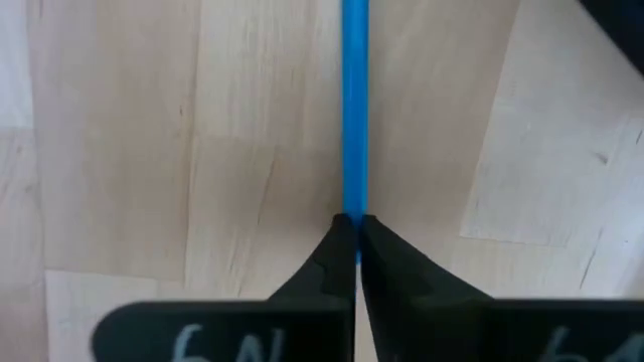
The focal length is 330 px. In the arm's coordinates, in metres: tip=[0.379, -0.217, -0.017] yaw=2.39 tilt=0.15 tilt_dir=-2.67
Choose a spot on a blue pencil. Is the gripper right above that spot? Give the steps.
Blue pencil: pixel (354, 101)
Going straight down, the gripper lands at: (351, 234)
Error right in the image ≈ -0.003 m
Error up in the image ≈ 0.043 m
Image right, in the arm's axes = (cos(yaw), sin(yaw)) = (cos(2.39), sin(2.39)) = (-0.731, 0.683)
Image up, in the arm's axes = (-sin(yaw), cos(yaw)) = (-0.683, -0.731)
Move = error right · image right + error up · image up = -0.003 · (-0.731, 0.683) + 0.043 · (-0.683, -0.731) = (-0.027, -0.033) m
Target = tip + move = (0.379, -0.217) + (-0.027, -0.033) = (0.352, -0.250) m
Length of the move = √((-0.027)² + (-0.033)²) = 0.043 m
Lined up (within 0.02 m)? 0.043 ≥ 0.02, so no
